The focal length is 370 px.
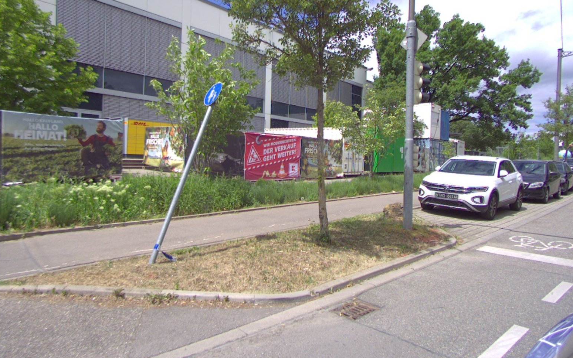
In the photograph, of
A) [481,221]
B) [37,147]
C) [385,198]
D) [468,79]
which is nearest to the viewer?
[481,221]

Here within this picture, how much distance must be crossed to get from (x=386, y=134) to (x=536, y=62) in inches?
1330

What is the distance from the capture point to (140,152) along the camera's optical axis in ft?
64.4

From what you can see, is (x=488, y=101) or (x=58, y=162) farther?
(x=488, y=101)

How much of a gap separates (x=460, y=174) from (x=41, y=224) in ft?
31.9

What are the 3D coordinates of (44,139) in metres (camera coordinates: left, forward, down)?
(7.00, 10.01, -1.09)

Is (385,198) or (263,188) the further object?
(385,198)

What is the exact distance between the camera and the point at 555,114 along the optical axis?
24582mm

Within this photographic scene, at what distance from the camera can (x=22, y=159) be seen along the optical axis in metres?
9.67

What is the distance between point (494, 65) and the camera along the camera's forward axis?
123 ft

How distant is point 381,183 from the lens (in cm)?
1409

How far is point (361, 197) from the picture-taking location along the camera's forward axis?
11.9m

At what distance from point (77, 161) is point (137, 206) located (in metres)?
4.94

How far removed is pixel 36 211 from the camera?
598cm

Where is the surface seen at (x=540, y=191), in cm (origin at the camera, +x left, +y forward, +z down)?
(-875, 1356, 39)

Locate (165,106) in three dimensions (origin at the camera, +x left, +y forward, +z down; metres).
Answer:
(3.26, 9.59, -1.89)

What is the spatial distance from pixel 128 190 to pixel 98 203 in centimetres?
79

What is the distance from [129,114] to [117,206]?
577 inches

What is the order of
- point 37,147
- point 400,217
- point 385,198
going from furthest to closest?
1. point 385,198
2. point 37,147
3. point 400,217

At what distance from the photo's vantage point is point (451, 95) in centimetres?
3714

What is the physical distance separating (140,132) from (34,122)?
32.1ft

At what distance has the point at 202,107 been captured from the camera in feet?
28.8

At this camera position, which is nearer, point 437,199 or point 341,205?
point 341,205
